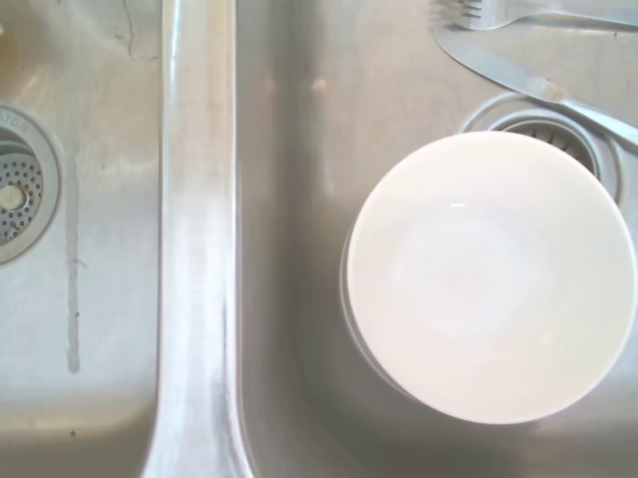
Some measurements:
Input: How much is the distance from the knife @ (528,81) to the white bowl @ (488,275) in centimetres?
Output: around 16.5 cm
Input: Give me the depth of the knife @ (528,81). In centimetres, please.
Output: around 42.6 cm
Input: Distance to the point at (306,97) exceeds distance to the white bowl @ (488,275) by how much in centimetres?
Output: around 7.9 cm
Input: Can you tell how far the point at (424,380) is from the camera in centimetres?
Output: around 31.3 cm
Input: Am I right that the point at (586,360) is closer to the camera than the point at (348,157), or not? (Y/N)
Output: Y
Input: Check whether the distance from the camera to the point at (577,155) exceeds 90 cm. (Y/N)
Output: N
